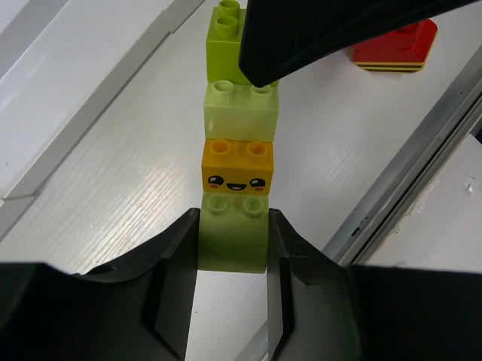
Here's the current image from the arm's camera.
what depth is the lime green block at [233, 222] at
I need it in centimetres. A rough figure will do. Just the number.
13
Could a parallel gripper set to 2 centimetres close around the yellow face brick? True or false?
False.
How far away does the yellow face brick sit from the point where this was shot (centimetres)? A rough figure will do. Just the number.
13
